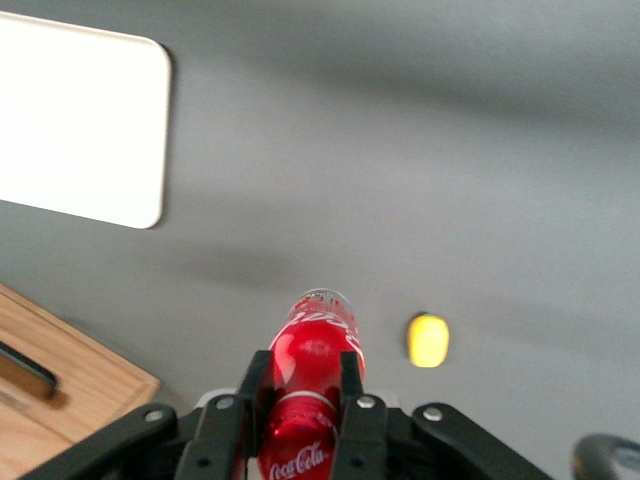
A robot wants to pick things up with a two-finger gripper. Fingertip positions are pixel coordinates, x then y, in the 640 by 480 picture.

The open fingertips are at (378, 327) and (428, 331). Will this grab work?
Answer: No

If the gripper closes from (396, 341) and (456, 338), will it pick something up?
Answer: Yes

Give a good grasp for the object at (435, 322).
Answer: [[400, 335], [451, 338]]

